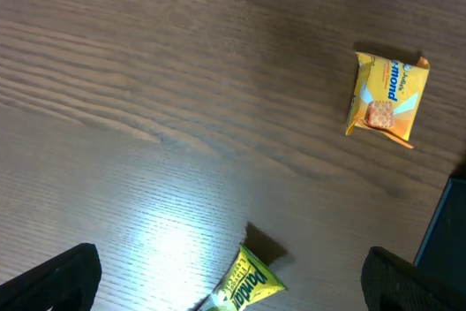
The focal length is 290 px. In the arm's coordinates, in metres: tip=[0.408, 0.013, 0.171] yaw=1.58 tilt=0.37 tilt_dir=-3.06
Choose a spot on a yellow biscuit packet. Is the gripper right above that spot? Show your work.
Yellow biscuit packet: at (390, 79)
Where the gripper would land: (232, 179)
Offset right in the image ~ 0.128 m
Offset up in the image ~ 0.089 m
Image right, in the arm's axes = (cos(yaw), sin(yaw)) = (cos(1.58), sin(1.58)) = (-0.009, 1.000)
Image up, in the arm's axes = (-sin(yaw), cos(yaw)) = (-1.000, -0.009)
Move = offset right * image right + offset up * image up = 0.128 * (-0.009, 1.000) + 0.089 * (-1.000, -0.009) = (-0.090, 0.127) m
Goal = tip + move = (0.408, 0.013) + (-0.090, 0.127) = (0.318, 0.140) m
Length of the move = sqrt((-0.090)**2 + 0.127**2) = 0.156 m
Lined up (within 0.02 m)? 0.156 >= 0.02, so no
